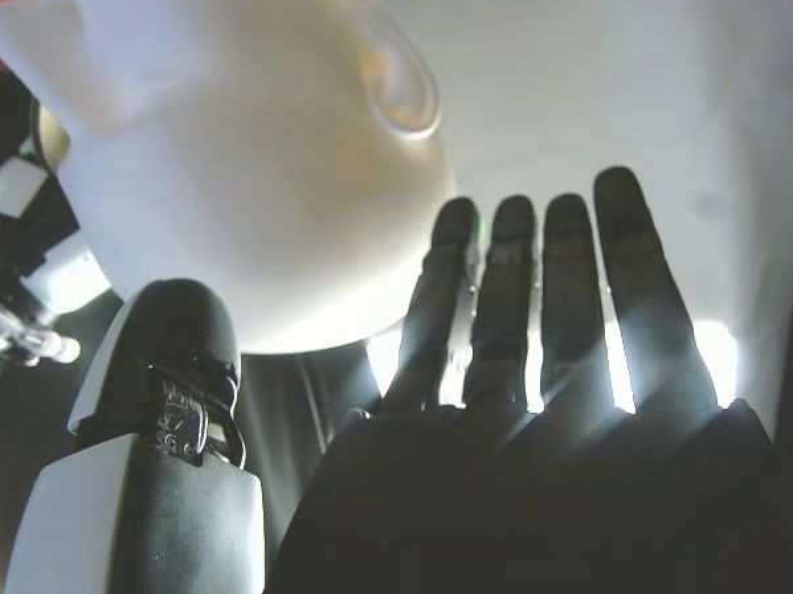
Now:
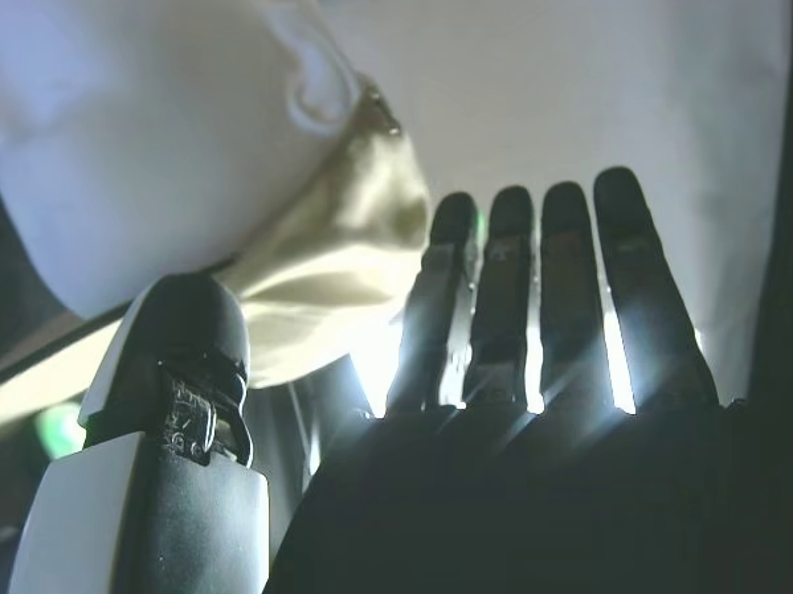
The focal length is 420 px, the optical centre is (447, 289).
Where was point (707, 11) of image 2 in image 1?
[749, 16]
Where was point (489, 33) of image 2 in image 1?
[525, 38]
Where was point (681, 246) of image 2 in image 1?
[717, 253]
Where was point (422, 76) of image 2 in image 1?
[456, 81]
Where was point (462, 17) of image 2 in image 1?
[498, 22]
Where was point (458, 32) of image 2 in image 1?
[494, 37]
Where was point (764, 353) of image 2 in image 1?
out of view
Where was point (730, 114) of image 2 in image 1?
[770, 119]
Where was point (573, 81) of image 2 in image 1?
[611, 86]
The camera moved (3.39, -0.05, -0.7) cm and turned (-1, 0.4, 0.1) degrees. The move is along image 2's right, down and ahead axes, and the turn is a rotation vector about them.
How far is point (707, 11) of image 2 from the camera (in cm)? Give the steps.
In image 1: (749, 16)
Lens distortion: too large to triangulate
Estimated depth ~ 37.2 cm
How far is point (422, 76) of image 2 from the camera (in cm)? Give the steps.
In image 1: (456, 81)
Lens distortion: small
Without the rotation = (456, 81) rotated by (1, -0.4, -0.1) degrees = (453, 72)
Disparity in x = 453 - 422 = 31 px
Pixels from centre = 453 - 447 = 6 px
Depth = (focal length * move right - pixels from centre * move ahead) / disparity = (420 * 3.39 - 6 * (-0.7)) / 31 = (1423.8 - (-4.2)) / 31 = 1428 / 31 = 46.1 cm
